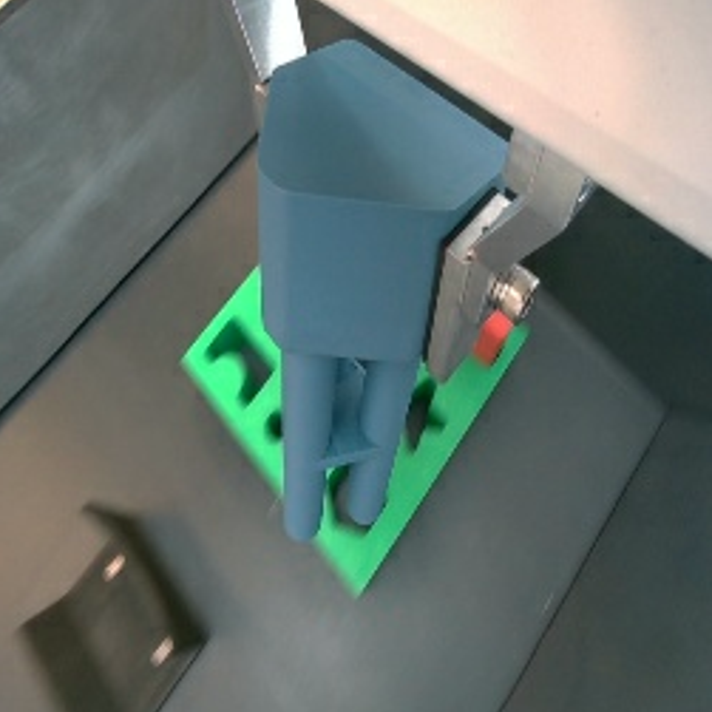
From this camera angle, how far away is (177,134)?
49.8cm

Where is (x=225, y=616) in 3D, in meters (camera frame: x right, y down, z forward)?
(-0.119, 0.179, 0.400)

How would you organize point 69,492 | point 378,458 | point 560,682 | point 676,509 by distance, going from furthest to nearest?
1. point 69,492
2. point 676,509
3. point 560,682
4. point 378,458

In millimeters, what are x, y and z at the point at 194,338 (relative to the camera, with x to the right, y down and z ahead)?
(-175, -14, 475)

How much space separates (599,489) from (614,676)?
0.411 ft

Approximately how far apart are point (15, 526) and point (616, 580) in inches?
22.02

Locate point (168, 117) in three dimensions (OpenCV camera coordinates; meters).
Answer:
(-0.211, -0.202, 0.491)

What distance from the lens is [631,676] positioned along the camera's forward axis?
0.326m

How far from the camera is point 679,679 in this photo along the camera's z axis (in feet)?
1.015

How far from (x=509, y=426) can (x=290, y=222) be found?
0.374 m

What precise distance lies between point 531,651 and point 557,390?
18.3 centimetres

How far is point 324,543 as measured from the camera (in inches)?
14.41

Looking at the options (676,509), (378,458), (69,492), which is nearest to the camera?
(378,458)

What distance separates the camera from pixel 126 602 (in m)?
0.399

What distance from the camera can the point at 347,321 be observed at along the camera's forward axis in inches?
5.05

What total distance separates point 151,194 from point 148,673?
36.8cm

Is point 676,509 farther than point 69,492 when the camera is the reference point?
No

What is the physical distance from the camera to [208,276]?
494mm

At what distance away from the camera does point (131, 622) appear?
15.55 inches

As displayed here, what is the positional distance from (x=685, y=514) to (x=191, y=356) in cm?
44.2

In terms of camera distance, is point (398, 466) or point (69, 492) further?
point (69, 492)

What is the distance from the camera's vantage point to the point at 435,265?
4.52 inches

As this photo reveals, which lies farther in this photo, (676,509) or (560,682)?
(676,509)
